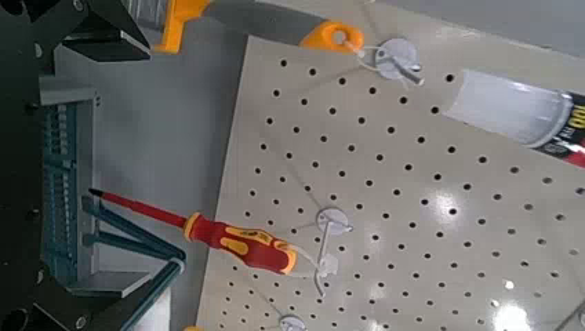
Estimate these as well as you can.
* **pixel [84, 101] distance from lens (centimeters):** 27
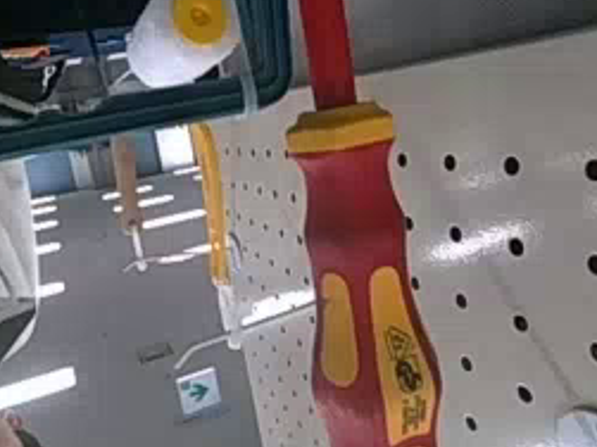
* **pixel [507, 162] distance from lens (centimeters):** 18
